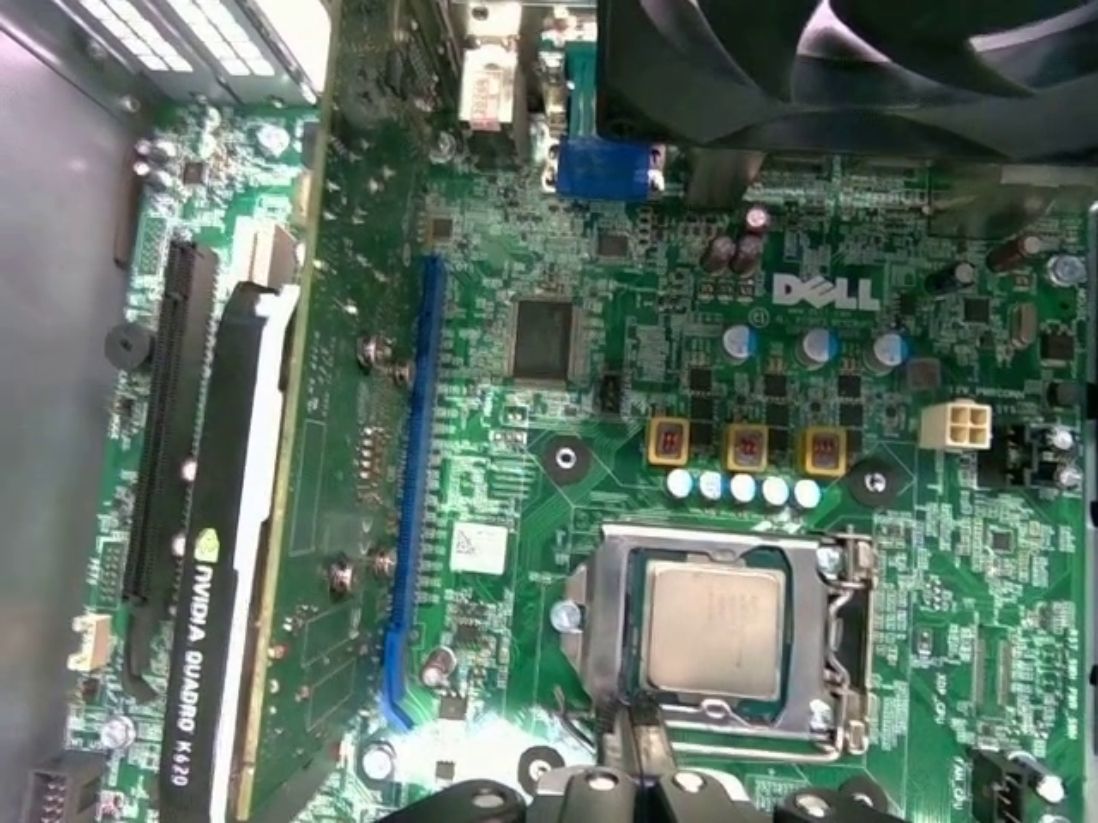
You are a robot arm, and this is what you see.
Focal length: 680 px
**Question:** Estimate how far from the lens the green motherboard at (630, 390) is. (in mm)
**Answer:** Roughly 169 mm from the viewpoint.

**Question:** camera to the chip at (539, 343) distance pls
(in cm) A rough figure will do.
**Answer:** Maybe 17 cm.

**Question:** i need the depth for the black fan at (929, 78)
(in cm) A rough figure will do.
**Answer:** Approximately 11 cm.

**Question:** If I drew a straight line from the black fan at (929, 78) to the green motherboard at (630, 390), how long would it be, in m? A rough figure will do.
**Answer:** 0.09 m or so.

